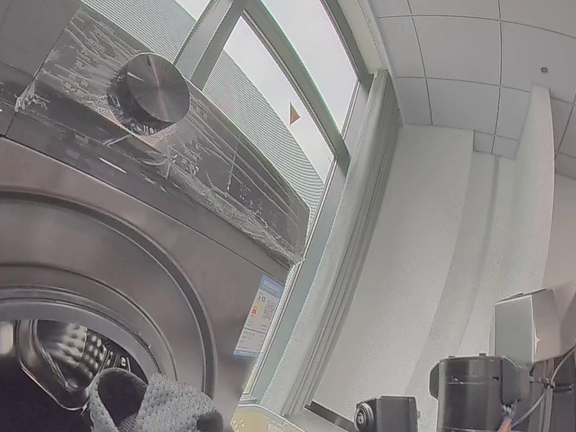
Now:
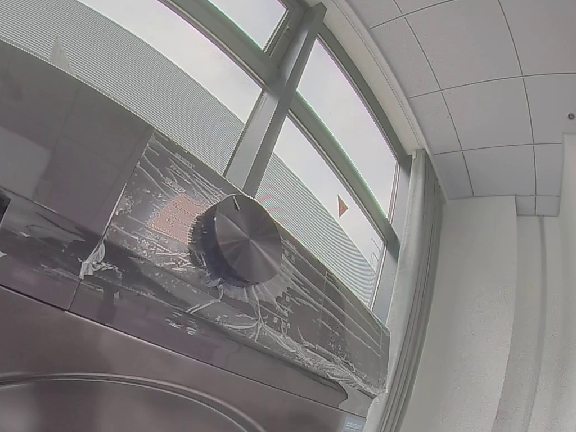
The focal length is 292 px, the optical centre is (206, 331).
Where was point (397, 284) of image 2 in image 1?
[344, 197]
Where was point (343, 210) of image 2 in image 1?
[295, 118]
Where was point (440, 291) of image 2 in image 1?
[386, 210]
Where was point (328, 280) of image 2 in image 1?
[242, 142]
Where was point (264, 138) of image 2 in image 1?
[214, 34]
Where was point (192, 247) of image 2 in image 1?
[108, 91]
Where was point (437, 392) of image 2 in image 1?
[375, 304]
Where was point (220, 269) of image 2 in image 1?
[132, 110]
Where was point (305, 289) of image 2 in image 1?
[216, 143]
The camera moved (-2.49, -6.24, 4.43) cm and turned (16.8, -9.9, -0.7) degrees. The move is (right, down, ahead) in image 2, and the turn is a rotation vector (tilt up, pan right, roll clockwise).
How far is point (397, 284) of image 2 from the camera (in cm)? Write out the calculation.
Same point in image 1: (344, 197)
Lens distortion: too large to triangulate
Depth by eye ≈ 180.6 cm
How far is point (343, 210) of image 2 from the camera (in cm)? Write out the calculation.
Same point in image 1: (295, 118)
Lens distortion: too large to triangulate
Depth by eye ≈ 159.8 cm
